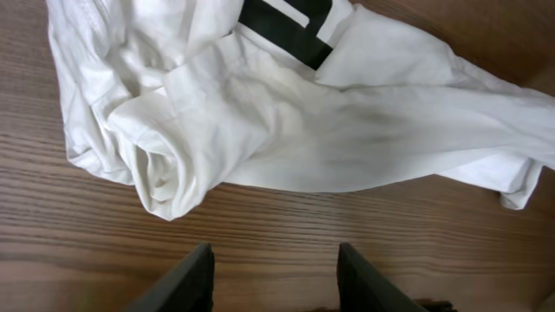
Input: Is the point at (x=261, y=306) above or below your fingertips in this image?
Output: Below.
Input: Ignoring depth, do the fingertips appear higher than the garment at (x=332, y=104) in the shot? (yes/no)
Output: No.
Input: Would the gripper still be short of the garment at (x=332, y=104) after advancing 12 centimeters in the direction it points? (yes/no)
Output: Yes.
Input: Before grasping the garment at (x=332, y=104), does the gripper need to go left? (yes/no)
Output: No.
